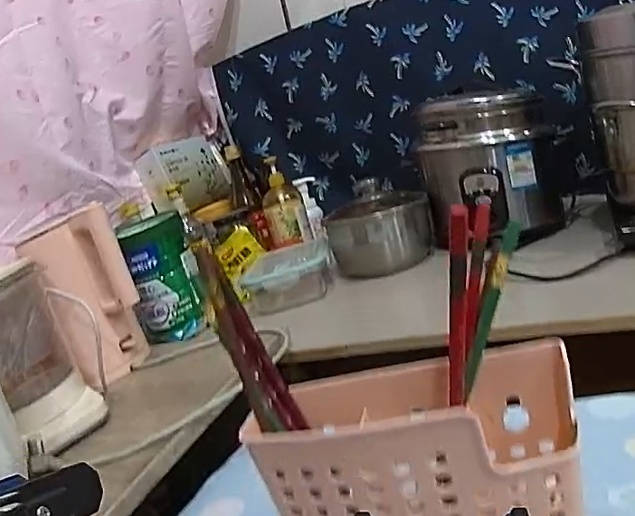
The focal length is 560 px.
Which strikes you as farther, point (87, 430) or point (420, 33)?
point (420, 33)

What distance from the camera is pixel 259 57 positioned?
4.216 feet

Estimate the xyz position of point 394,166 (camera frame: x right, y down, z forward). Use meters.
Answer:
(0.168, -0.211, 1.265)

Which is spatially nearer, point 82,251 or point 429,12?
point 82,251

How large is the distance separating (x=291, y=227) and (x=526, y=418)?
0.87 metres

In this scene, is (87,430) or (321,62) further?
(321,62)

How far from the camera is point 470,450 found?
260mm

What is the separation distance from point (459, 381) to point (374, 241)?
63.5 cm

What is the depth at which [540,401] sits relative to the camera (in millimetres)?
306

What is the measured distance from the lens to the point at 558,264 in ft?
2.47

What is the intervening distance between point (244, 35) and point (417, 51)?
1.618ft

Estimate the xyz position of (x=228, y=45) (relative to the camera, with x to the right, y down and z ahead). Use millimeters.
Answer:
(-249, -557, 1384)

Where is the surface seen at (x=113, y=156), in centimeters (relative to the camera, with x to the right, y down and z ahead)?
(-42.1, -22.3, 109.2)

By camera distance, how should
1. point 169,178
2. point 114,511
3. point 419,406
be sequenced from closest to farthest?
point 419,406 → point 114,511 → point 169,178

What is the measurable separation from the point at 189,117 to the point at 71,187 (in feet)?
1.40

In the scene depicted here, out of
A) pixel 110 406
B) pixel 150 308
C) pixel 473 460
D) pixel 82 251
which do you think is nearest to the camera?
pixel 473 460

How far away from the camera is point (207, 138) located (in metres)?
1.39

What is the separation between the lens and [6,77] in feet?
2.66

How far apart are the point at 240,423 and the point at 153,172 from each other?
68.2 cm

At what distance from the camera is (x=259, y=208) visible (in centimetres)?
117.2

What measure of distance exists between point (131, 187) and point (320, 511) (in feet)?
3.18

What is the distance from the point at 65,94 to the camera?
94.7 centimetres

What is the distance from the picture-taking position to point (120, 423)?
2.017ft
